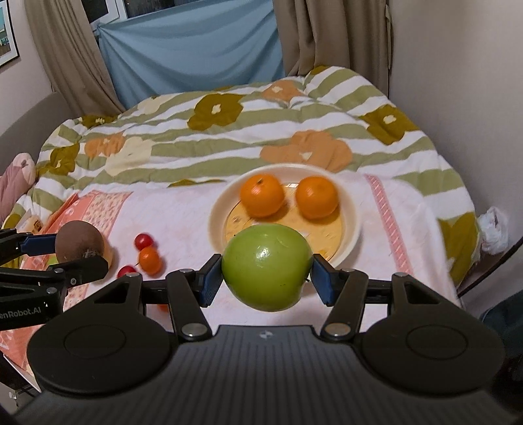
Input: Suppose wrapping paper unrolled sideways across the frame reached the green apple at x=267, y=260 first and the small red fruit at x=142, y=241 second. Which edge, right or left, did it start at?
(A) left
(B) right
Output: (B) right
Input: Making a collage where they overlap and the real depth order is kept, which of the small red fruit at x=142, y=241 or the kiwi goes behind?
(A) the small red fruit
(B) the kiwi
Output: (A) the small red fruit
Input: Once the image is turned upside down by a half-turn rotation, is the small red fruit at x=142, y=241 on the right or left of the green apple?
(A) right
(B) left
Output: (A) right
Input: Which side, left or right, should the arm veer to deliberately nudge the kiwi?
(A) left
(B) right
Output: (A) left
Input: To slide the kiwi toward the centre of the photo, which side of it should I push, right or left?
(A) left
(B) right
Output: (A) left
